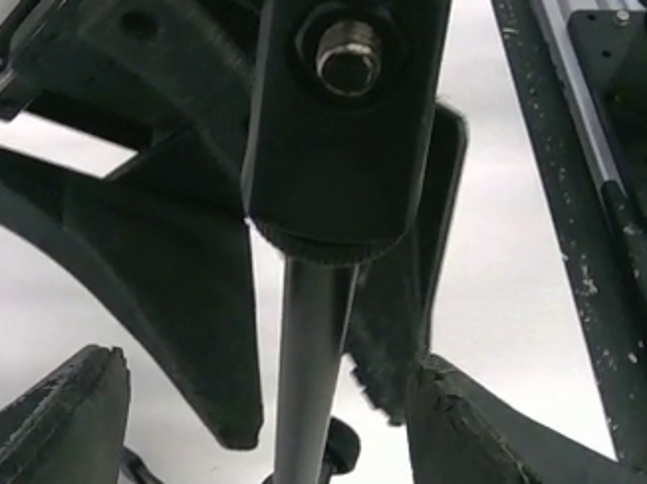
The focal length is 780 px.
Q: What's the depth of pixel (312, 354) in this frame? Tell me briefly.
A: Its depth is about 0.128 m.
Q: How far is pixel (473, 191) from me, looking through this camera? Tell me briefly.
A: About 0.473 m from the camera.
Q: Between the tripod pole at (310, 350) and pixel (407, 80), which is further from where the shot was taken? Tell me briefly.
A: The tripod pole at (310, 350), by depth.
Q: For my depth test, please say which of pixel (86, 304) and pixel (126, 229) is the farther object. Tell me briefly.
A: Pixel (86, 304), I'd say.
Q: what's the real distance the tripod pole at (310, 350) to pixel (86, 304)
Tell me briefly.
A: Just about 0.303 m.
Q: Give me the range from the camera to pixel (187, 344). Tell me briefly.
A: 0.226 m, roughly.
